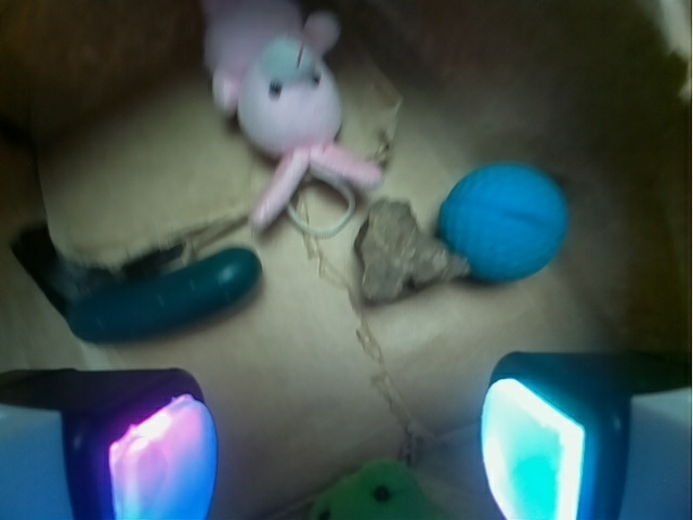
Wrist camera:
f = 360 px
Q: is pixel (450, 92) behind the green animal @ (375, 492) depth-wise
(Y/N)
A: Y
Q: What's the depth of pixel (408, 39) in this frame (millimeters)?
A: 145 mm
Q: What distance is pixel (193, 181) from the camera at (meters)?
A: 0.148 m
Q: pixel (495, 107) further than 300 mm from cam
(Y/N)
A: N
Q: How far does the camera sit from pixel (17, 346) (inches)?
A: 4.8 in
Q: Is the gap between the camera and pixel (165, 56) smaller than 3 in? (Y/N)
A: N
